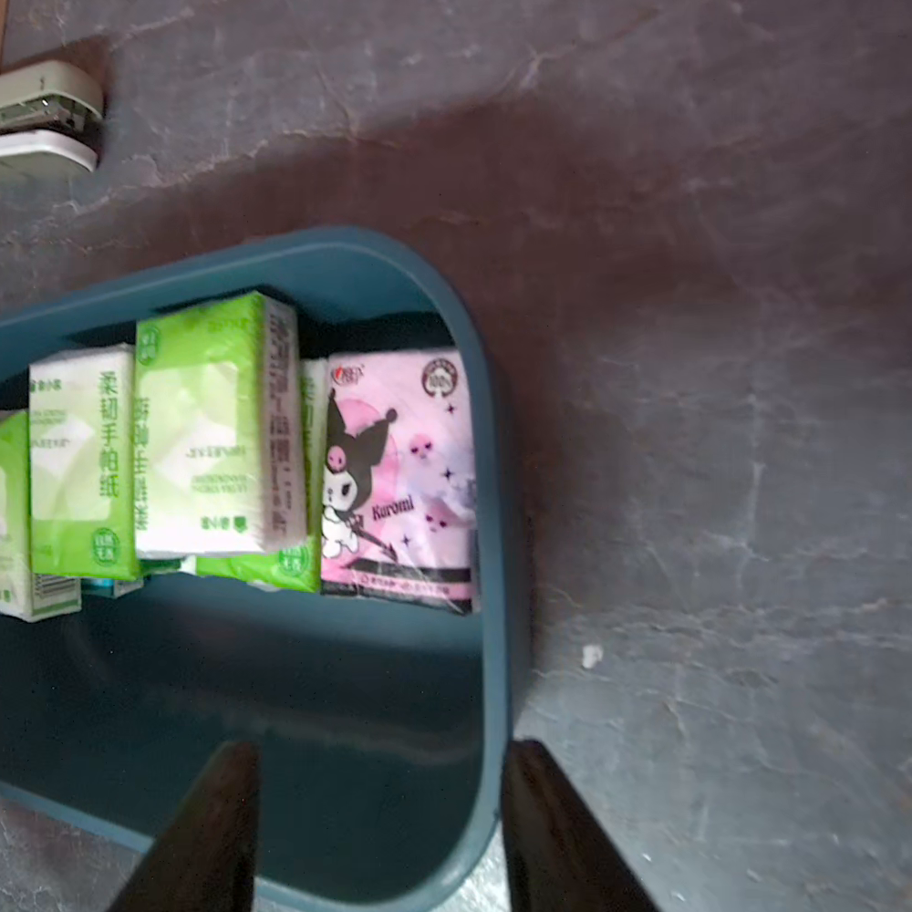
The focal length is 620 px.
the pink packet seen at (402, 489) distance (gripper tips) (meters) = 0.09
